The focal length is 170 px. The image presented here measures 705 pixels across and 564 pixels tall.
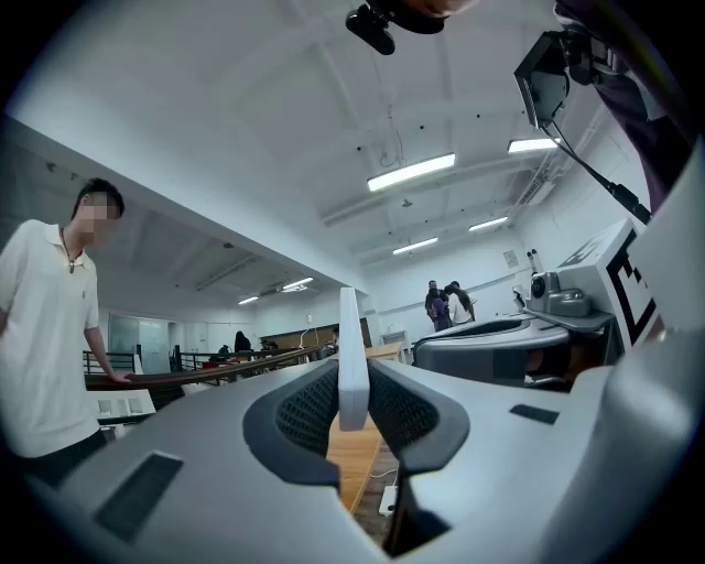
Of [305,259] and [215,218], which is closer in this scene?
[215,218]

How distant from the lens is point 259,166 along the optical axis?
1.975 m

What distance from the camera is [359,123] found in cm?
205.1

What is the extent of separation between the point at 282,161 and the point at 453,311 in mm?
4063

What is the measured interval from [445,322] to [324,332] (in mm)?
5115

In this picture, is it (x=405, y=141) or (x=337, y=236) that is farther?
(x=337, y=236)

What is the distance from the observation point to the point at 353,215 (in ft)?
12.756

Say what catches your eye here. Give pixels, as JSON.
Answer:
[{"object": "remote control", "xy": [353, 359]}]

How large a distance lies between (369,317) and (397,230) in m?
3.375

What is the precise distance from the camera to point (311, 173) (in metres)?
2.791

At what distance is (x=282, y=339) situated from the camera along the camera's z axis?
21.812ft

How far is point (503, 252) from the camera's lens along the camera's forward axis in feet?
17.490

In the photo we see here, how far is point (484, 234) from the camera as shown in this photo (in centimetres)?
568.0

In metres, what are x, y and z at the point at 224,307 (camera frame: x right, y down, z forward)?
(-5.453, 1.251, 5.991)

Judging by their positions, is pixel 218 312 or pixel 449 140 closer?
pixel 449 140

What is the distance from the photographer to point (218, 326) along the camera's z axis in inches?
218.33

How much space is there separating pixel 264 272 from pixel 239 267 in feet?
3.379

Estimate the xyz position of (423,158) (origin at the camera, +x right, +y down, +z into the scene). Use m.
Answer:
(1.453, -2.483, 2.841)
